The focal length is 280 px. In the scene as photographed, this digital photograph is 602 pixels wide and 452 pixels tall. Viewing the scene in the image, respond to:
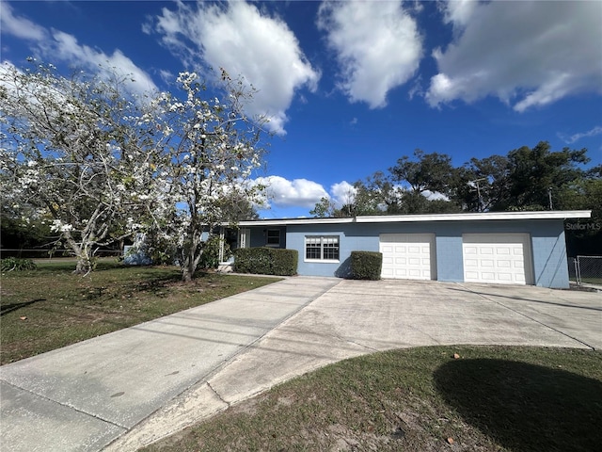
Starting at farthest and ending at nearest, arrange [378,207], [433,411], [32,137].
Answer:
[378,207]
[32,137]
[433,411]

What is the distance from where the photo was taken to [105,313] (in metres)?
6.11

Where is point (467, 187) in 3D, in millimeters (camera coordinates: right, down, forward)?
(21118, -4846, 36156)

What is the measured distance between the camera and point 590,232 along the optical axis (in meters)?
19.7

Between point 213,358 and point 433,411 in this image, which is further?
point 213,358

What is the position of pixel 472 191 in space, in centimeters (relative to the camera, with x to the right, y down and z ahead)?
(2163, -433, 3581)

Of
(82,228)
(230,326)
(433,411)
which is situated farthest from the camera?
(82,228)

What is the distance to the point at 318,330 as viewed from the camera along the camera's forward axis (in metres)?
5.06

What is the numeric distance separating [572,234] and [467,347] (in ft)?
79.7

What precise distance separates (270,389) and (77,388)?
2074mm

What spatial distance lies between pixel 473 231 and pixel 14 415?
13.6 m

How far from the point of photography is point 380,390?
9.59 feet

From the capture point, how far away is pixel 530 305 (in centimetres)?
728

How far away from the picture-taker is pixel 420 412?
2547 mm

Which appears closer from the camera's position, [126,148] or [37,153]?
[126,148]

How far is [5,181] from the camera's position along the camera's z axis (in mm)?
10562

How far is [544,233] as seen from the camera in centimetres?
1104

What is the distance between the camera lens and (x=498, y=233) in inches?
458

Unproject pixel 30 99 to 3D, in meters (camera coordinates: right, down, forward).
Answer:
(-8.87, -4.15, 9.33)

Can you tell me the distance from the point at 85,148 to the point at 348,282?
33.4ft

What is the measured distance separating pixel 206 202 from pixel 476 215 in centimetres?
1041

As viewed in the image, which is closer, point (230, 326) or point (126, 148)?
point (230, 326)

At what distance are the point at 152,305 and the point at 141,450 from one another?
524 centimetres
